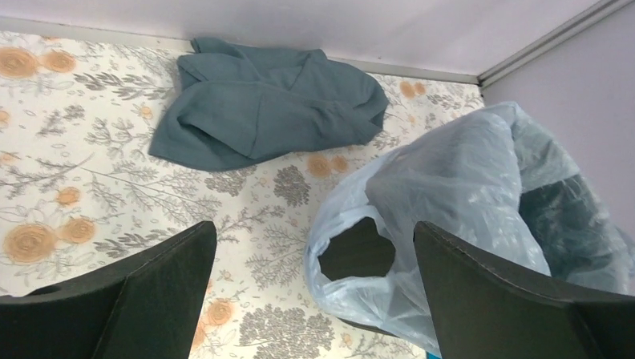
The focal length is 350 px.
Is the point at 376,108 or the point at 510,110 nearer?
the point at 510,110

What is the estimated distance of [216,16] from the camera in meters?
0.470

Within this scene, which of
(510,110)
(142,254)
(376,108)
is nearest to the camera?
(142,254)

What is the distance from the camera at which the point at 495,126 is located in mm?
281

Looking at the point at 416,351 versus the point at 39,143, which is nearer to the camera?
the point at 39,143

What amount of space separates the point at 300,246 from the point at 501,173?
295 millimetres

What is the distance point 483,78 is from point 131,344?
0.970m

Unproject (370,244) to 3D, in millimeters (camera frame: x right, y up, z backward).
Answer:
(54, -67, -352)

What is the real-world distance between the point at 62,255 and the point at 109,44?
264 mm

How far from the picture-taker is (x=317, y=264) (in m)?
0.264

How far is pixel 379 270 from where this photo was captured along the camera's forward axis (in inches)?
13.06

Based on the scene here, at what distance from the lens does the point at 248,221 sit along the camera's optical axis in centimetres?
45.6

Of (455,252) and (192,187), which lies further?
(192,187)

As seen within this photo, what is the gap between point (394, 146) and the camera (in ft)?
2.075

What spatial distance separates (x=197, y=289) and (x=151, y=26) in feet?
1.480

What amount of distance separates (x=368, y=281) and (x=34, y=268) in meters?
0.326

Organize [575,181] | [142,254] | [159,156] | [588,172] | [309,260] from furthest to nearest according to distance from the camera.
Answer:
[588,172] → [159,156] → [575,181] → [309,260] → [142,254]

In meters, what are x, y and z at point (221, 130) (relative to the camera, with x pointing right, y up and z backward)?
(-0.122, 0.063, -0.440)

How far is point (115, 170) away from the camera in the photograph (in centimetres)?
39.8

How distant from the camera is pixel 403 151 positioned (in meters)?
0.313

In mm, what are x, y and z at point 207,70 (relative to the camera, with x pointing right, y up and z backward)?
(-141, 140, -441)

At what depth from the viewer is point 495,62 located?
828mm

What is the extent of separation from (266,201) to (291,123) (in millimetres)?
117
